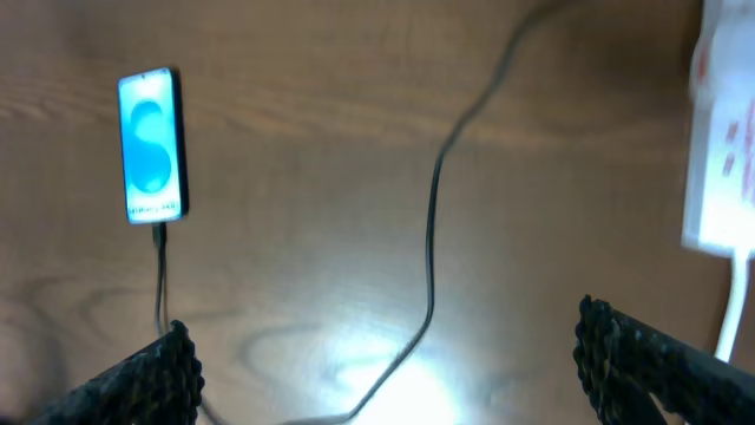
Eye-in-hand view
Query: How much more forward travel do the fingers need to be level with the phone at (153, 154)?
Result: 317 mm
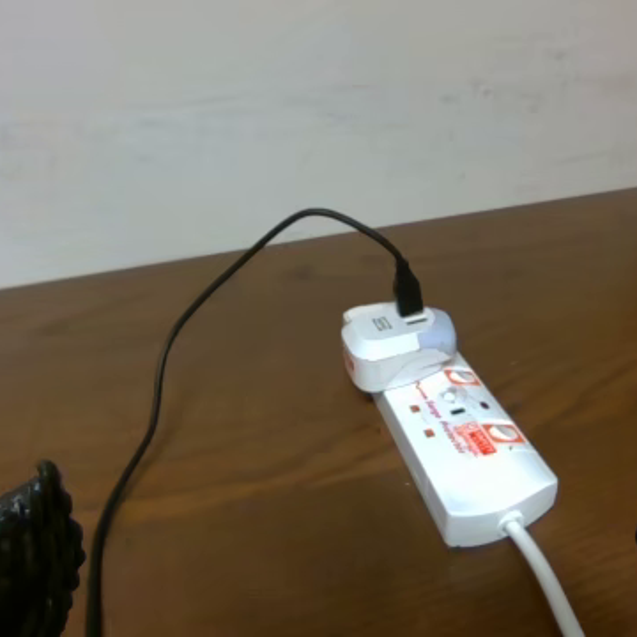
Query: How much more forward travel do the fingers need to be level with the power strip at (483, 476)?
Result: 155 mm
